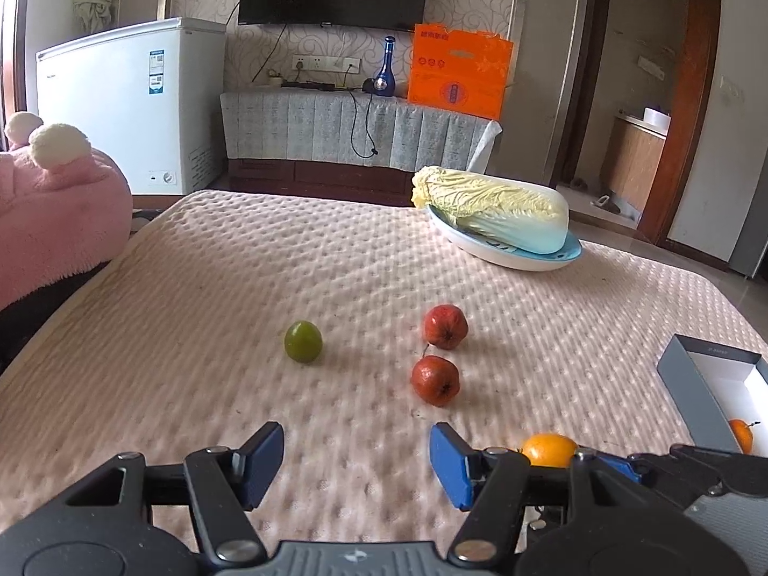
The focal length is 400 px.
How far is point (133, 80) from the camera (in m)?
1.214
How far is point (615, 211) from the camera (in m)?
2.591
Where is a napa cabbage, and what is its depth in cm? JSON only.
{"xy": [492, 212], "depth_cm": 43.2}
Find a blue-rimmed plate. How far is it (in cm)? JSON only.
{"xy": [525, 260], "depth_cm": 39.9}
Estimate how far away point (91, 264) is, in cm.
29.2
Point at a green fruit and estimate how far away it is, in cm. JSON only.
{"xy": [303, 341], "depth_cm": 26.8}
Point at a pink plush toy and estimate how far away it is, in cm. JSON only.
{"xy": [30, 216], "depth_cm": 23.8}
